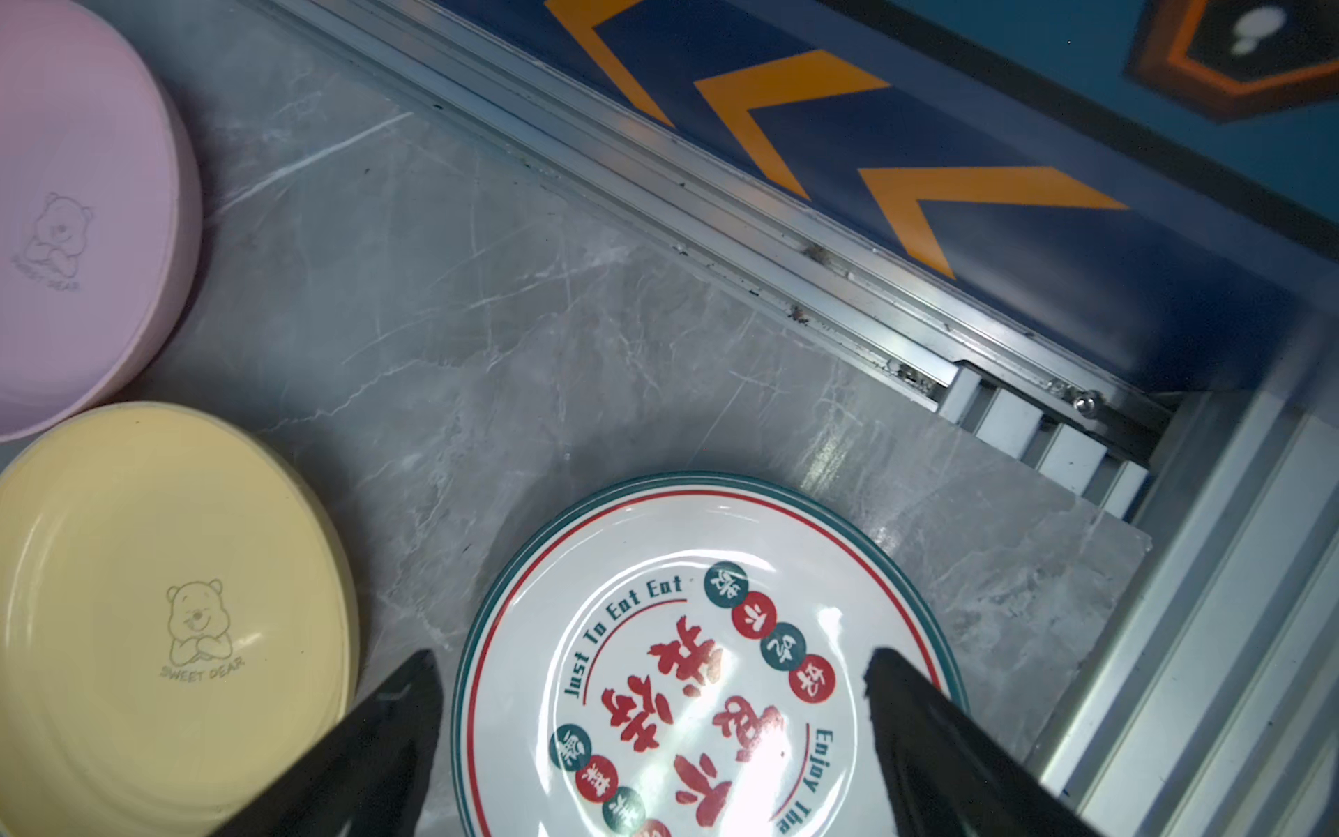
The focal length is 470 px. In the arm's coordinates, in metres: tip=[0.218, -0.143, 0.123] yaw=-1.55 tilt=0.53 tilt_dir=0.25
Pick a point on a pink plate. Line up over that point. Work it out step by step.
Pink plate: at (100, 178)
Going straight down, the gripper lands at: (679, 546)
Gap right in the image ≈ -0.296 m
Gap up in the image ≈ 0.165 m
Image right, in the arm's axes = (cos(yaw), sin(yaw)) = (cos(-1.55), sin(-1.55)) = (0.021, -1.000)
Image up, in the arm's axes = (-sin(yaw), cos(yaw)) = (1.000, 0.021)
Move = gap right * image right + gap up * image up = -0.296 * (0.021, -1.000) + 0.165 * (1.000, 0.021) = (0.159, 0.299) m
New position = tip + move = (0.218, -0.143) + (0.159, 0.299) = (0.377, 0.156) m
Distance to move = sqrt(0.159^2 + 0.299^2) = 0.339 m
Lined up already (within 0.02 m)? 0.339 >= 0.02, so no
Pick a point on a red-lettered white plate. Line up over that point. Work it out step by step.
Red-lettered white plate: at (676, 635)
Going straight down, the gripper lands at: (679, 546)
Gap right in the image ≈ -0.002 m
Gap up in the image ≈ -0.037 m
Image right, in the arm's axes = (cos(yaw), sin(yaw)) = (cos(-1.55), sin(-1.55)) = (0.021, -1.000)
Image up, in the arm's axes = (-sin(yaw), cos(yaw)) = (1.000, 0.021)
Move = gap right * image right + gap up * image up = -0.002 * (0.021, -1.000) + (-0.037) * (1.000, 0.021) = (-0.037, 0.001) m
New position = tip + move = (0.218, -0.143) + (-0.037, 0.001) = (0.181, -0.142) m
Distance to move = sqrt((-0.037)^2 + 0.001^2) = 0.037 m
Lined up already (within 0.02 m)? 0.037 >= 0.02, so no
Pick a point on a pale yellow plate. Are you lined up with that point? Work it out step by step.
Pale yellow plate: at (178, 617)
Going straight down, the gripper lands at: (679, 546)
Gap right in the image ≈ -0.244 m
Gap up in the image ≈ -0.041 m
Image right, in the arm's axes = (cos(yaw), sin(yaw)) = (cos(-1.55), sin(-1.55)) = (0.021, -1.000)
Image up, in the arm's axes = (-sin(yaw), cos(yaw)) = (1.000, 0.021)
Move = gap right * image right + gap up * image up = -0.244 * (0.021, -1.000) + (-0.041) * (1.000, 0.021) = (-0.046, 0.243) m
New position = tip + move = (0.218, -0.143) + (-0.046, 0.243) = (0.172, 0.100) m
Distance to move = sqrt((-0.046)^2 + 0.243^2) = 0.247 m
Lined up (within 0.02 m)? 0.247 >= 0.02, so no
